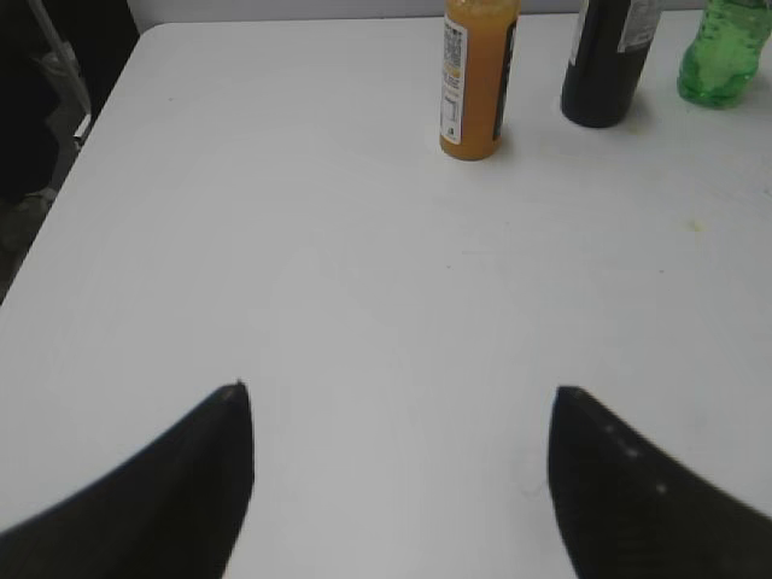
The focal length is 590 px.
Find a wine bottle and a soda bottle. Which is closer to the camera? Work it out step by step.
Wine bottle: at (615, 29), depth ≈ 45.1 cm
Soda bottle: at (719, 63), depth ≈ 50.6 cm
Comparison: 45.1 < 50.6
Answer: wine bottle
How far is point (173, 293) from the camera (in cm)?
41.7
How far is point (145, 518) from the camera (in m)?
0.075
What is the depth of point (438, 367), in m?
0.374
